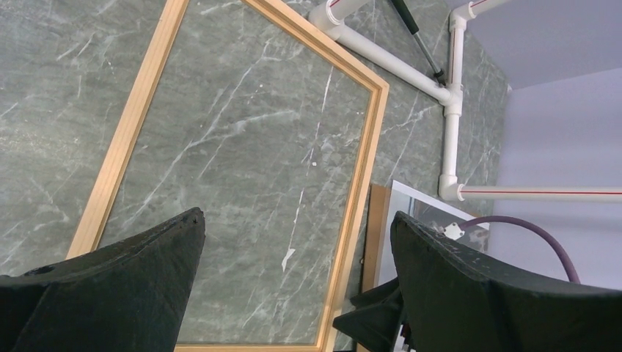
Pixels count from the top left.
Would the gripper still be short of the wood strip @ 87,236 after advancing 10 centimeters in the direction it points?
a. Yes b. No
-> b
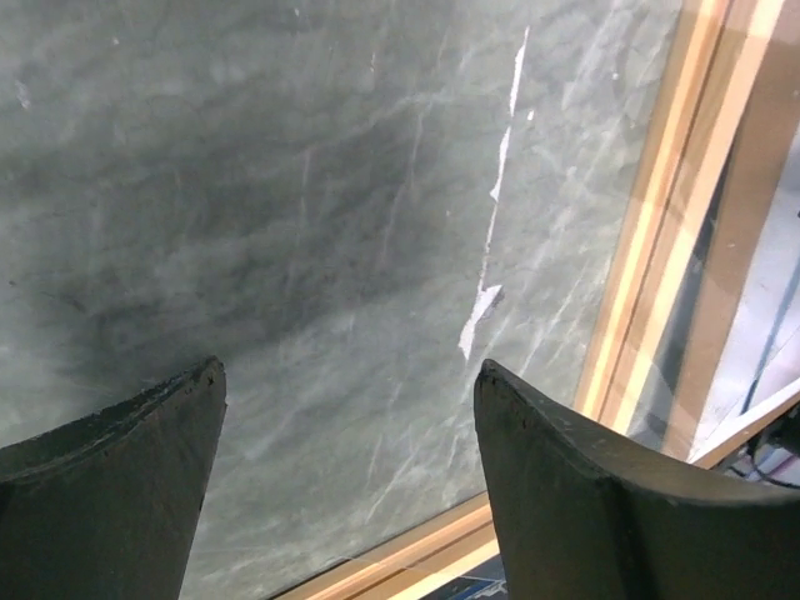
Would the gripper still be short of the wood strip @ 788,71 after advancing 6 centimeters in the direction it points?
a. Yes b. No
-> a
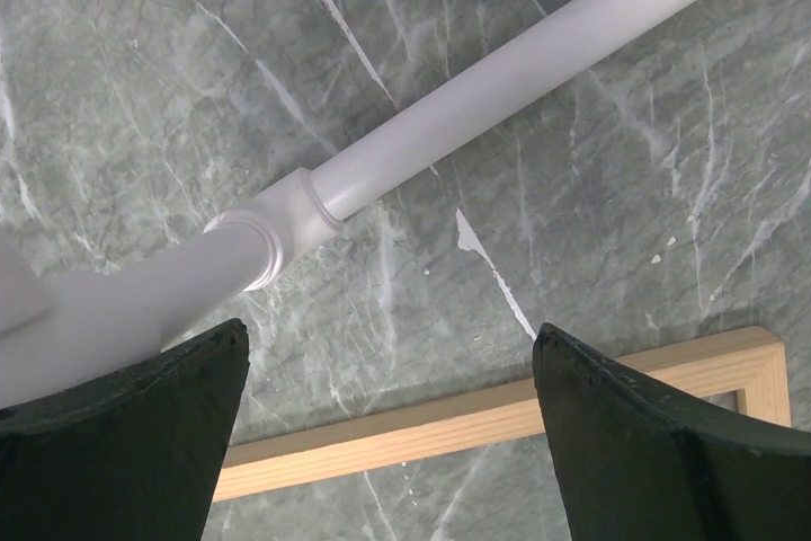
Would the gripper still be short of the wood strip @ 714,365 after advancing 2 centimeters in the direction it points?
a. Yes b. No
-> a
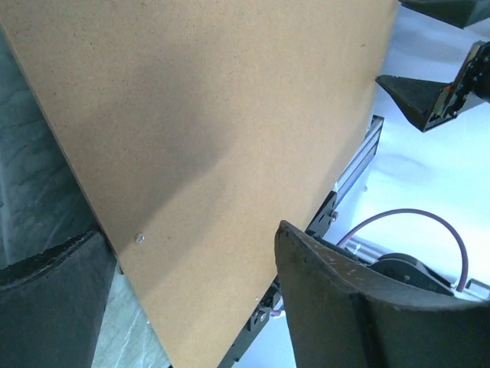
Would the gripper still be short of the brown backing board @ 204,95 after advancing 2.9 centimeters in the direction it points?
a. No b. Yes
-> b
